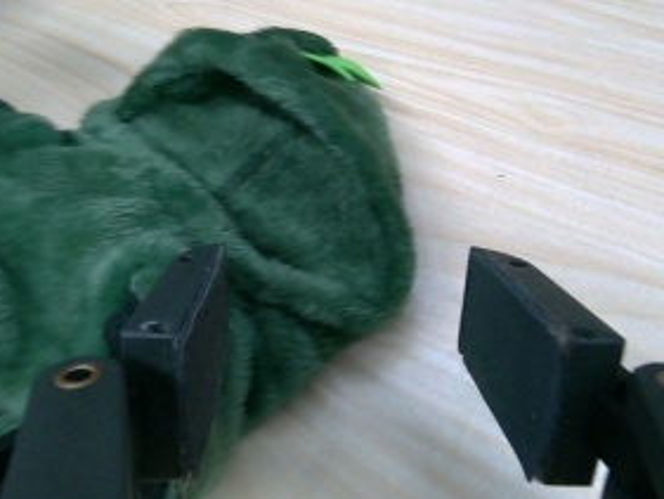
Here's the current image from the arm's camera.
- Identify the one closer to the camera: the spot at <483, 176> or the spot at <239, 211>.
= spot at <239, 211>
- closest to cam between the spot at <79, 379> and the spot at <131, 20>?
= spot at <79, 379>
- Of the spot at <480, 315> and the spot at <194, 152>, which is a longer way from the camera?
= spot at <194, 152>
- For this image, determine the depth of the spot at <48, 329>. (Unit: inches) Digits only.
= 4.7
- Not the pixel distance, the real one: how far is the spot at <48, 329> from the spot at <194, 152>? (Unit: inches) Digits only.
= 2.7
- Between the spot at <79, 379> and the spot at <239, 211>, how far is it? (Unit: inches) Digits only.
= 3.5
